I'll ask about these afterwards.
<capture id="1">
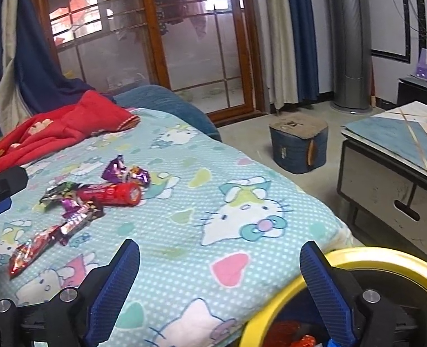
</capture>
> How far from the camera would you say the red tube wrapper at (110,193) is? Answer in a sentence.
I'd say 0.3 m.
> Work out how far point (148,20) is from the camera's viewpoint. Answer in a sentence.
I'd say 1.6 m.
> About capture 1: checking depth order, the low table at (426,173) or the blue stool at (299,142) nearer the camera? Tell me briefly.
Closer: the low table
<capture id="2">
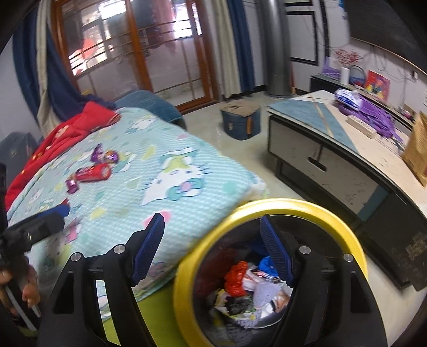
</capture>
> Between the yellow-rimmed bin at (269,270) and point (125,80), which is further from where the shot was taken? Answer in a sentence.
Point (125,80) is the farther one.
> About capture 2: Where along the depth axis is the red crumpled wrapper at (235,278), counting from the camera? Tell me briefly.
Looks like 0.3 m.
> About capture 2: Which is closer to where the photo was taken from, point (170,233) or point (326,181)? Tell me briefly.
point (170,233)
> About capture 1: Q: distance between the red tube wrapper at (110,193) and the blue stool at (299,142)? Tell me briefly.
Best guess: 1.1 m.
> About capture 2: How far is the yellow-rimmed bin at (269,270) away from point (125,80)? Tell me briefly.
approx 2.0 m
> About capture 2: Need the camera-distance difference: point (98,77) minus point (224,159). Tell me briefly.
by 1.0 m
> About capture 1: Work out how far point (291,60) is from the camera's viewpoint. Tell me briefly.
1.8 m, roughly.
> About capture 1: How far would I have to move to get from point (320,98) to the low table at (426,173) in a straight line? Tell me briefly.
Around 2.0 m, point to point.
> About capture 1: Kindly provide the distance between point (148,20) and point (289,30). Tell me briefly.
approx 1.1 m
